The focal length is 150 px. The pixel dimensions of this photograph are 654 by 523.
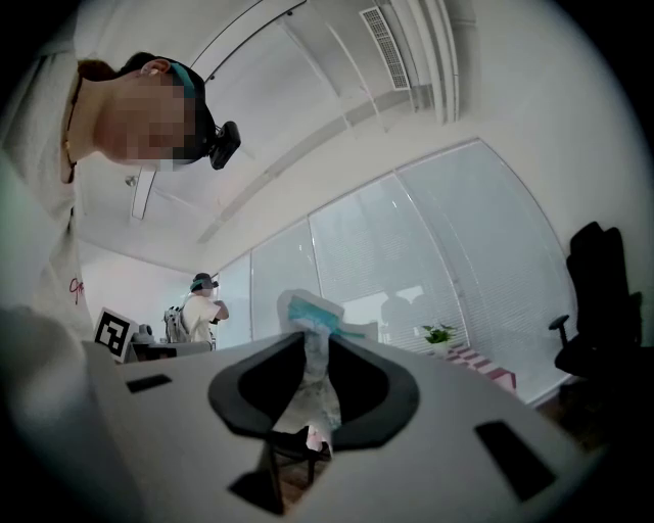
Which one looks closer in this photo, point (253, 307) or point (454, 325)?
point (454, 325)

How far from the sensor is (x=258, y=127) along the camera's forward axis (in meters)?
1.617

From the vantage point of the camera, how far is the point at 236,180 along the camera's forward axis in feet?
7.440

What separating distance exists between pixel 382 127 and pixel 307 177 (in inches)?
48.61

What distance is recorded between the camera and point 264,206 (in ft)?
7.962

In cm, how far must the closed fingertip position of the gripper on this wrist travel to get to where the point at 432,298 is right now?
122.5

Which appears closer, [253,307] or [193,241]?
[253,307]

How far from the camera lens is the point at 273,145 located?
191.2 cm

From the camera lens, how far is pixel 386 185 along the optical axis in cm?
140.1

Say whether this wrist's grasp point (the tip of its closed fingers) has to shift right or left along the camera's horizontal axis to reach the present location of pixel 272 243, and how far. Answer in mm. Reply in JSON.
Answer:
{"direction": "left", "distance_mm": 664}

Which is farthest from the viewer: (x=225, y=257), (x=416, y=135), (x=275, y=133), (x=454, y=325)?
(x=225, y=257)

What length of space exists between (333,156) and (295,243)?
1.329 m

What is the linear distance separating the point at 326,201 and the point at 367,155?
0.771m

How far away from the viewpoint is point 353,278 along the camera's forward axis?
1.351m

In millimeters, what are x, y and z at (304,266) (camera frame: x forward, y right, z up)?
(1666, -187, -62)

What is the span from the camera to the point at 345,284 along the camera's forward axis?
1369 mm

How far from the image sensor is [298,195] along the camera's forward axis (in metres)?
2.035

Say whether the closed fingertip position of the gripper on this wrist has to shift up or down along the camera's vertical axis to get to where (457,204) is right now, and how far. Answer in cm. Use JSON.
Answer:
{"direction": "up", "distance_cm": 52.3}

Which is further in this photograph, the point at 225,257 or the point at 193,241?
the point at 193,241

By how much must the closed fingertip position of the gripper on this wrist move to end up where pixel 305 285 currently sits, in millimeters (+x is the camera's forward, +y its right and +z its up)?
(1481, -162, -209)

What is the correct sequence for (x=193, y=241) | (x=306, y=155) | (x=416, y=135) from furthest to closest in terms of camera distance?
(x=193, y=241) → (x=306, y=155) → (x=416, y=135)

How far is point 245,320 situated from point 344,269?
5.154ft

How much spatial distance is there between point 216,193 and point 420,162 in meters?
3.140

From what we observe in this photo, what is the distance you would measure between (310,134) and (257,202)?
1.473m

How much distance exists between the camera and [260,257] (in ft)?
6.945

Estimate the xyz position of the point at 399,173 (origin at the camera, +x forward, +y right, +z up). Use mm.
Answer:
(1356, 798, 896)

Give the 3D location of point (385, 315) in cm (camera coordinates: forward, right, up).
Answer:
(112.5, 51.0, -43.3)
